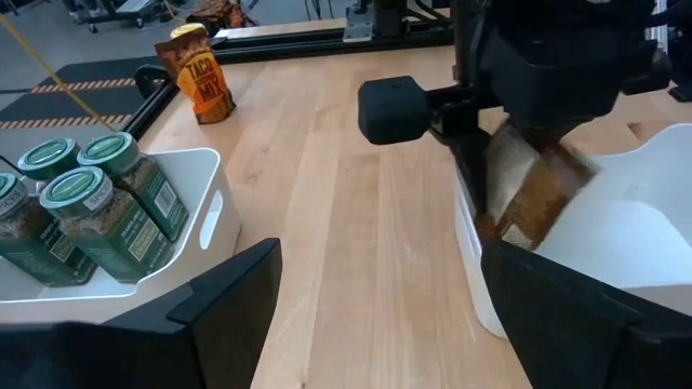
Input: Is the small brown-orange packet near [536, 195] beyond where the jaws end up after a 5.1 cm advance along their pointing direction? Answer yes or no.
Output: yes
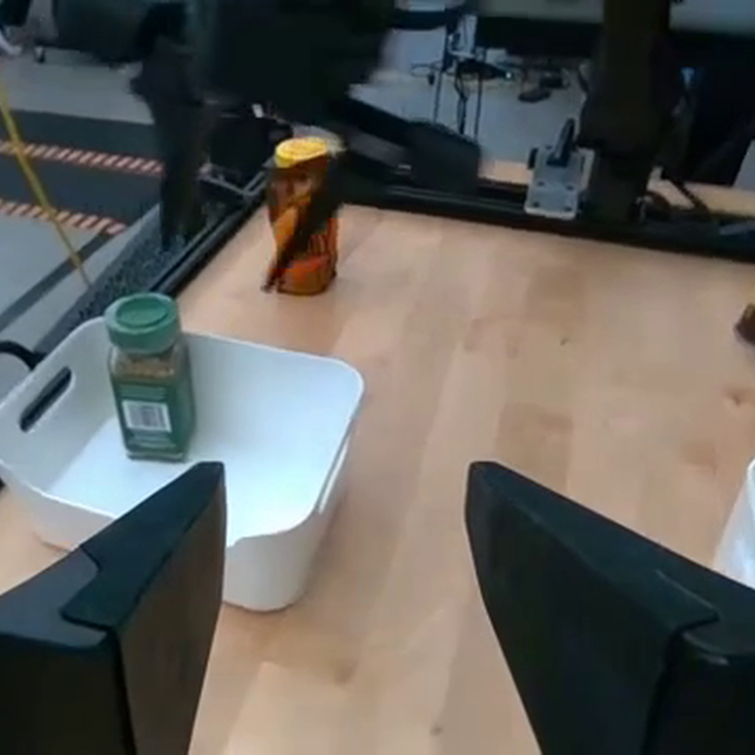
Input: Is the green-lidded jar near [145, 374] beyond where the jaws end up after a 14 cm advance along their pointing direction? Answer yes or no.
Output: yes
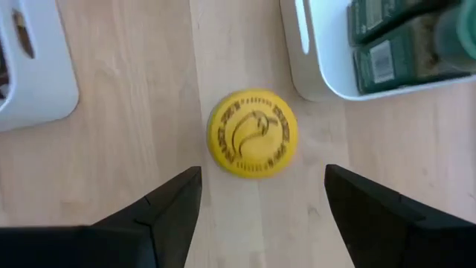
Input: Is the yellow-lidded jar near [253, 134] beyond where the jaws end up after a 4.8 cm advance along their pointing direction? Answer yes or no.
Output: no
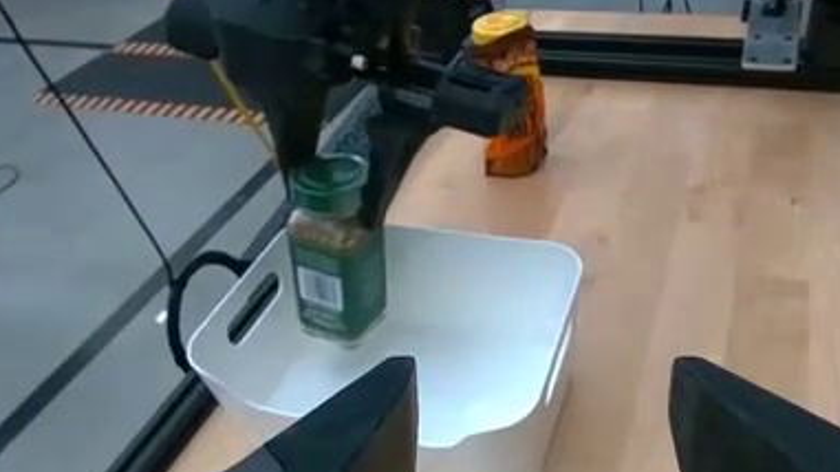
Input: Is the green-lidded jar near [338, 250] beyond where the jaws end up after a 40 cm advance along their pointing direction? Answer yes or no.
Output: no
